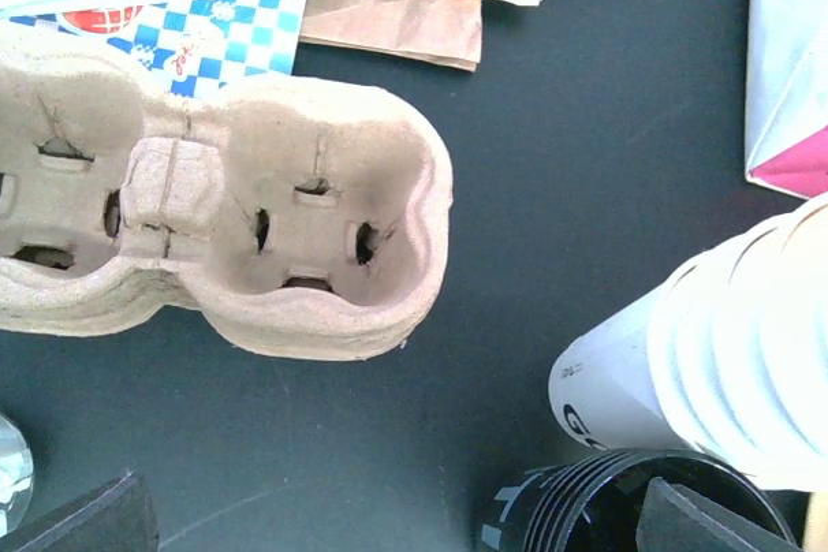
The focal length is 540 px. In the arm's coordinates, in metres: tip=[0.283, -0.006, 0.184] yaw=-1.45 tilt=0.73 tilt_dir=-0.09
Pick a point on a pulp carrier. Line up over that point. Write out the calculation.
Pulp carrier: pixel (217, 228)
Going straight down, the gripper lands at: (333, 485)
Error right in the picture: about -0.053 m
Error up in the picture: about 0.095 m
Picture right, in the arm's axes = (cos(yaw), sin(yaw)) = (cos(-1.45), sin(-1.45)) = (0.121, -0.993)
Picture up, in the arm's axes = (-sin(yaw), cos(yaw)) = (0.993, 0.121)
Move = error right * picture right + error up * picture up = -0.053 * (0.121, -0.993) + 0.095 * (0.993, 0.121) = (0.088, 0.064) m
Target = tip + move = (0.283, -0.006) + (0.088, 0.064) = (0.371, 0.058) m
Distance to move = sqrt(0.088^2 + 0.064^2) = 0.109 m
Lined up to begin with (within 0.02 m)? 0.109 >= 0.02, so no
